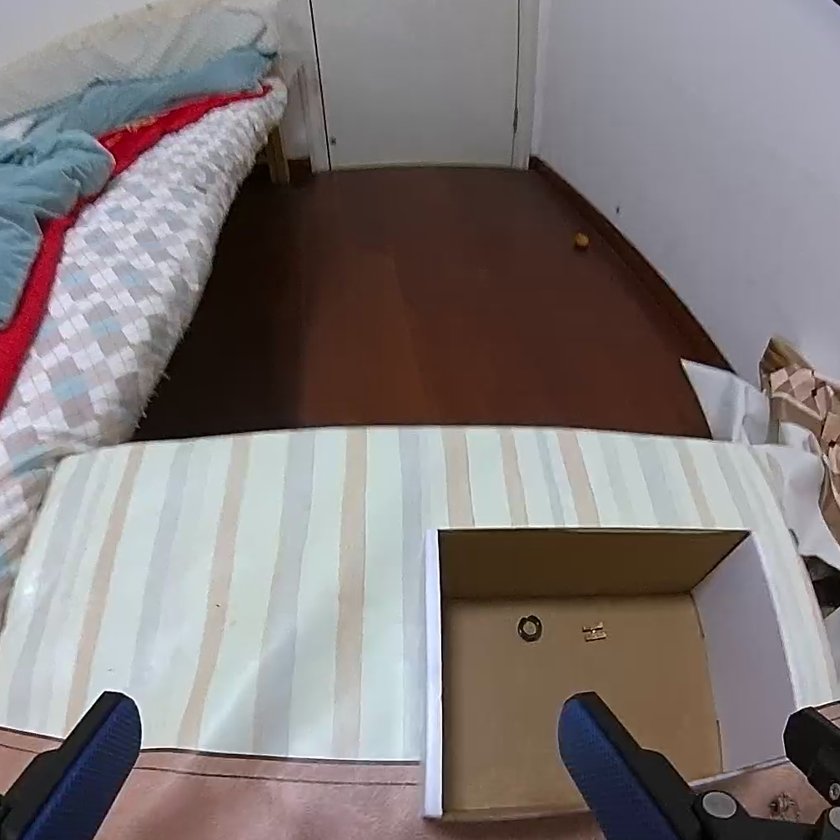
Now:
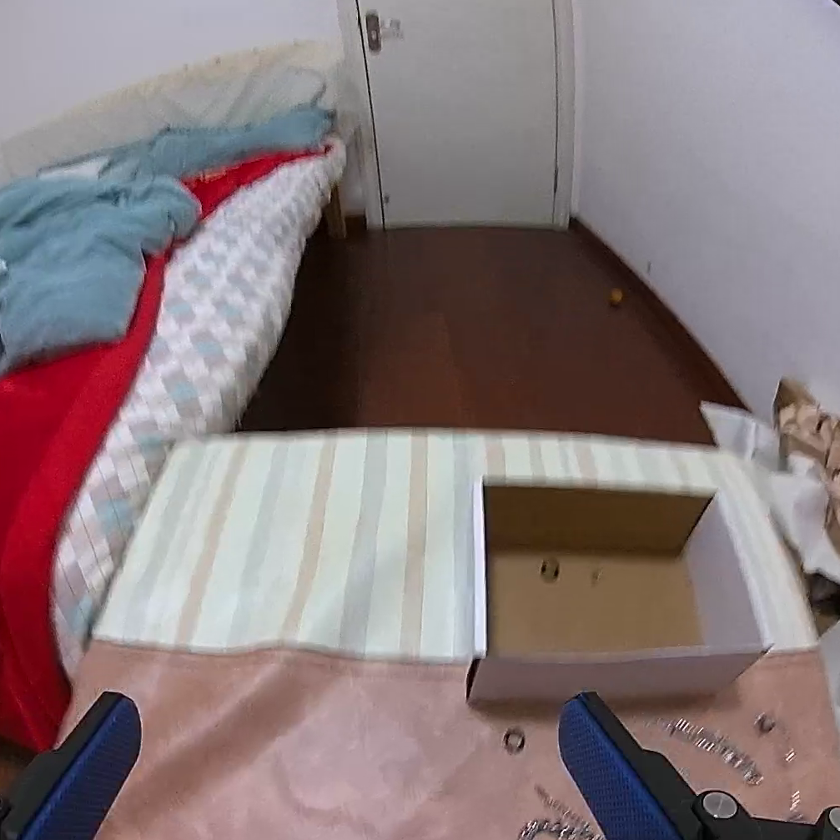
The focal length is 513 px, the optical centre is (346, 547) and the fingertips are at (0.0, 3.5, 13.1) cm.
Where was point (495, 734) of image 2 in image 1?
out of view
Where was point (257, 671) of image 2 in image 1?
[154, 783]
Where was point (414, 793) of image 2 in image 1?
out of view
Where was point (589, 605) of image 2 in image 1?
[578, 670]
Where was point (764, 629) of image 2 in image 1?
[796, 693]
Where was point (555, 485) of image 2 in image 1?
[541, 525]
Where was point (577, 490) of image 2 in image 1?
[570, 530]
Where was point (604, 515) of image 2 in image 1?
[601, 557]
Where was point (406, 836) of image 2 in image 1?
out of view
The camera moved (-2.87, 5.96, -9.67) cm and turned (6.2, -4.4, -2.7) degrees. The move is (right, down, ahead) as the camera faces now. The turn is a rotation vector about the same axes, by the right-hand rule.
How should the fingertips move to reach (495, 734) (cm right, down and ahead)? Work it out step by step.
Match in image 1: out of view, so can't triangulate
Depth by eye: about 28.6 cm
Right of the camera: about 9.0 cm
Down from the camera: about 11.3 cm
Offset = (right, down, depth) - fingertips = (9.0, 11.3, 28.6) - (0.0, 3.5, 13.1) = (9.0, 7.8, 15.5) cm
Would the fingertips close on that exact spot? no
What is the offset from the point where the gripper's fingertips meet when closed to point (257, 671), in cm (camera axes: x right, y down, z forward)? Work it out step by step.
Match in image 1: (154, 783)
Lens distortion: too large to triangulate
Depth by eye: about 32.0 cm
Right of the camera: about -5.8 cm
Down from the camera: about 8.0 cm
Offset = (right, down, depth) - fingertips = (-5.8, 8.0, 32.0) - (0.0, 3.5, 13.1) = (-5.8, 4.5, 18.9) cm
Would the fingertips close on that exact spot? no
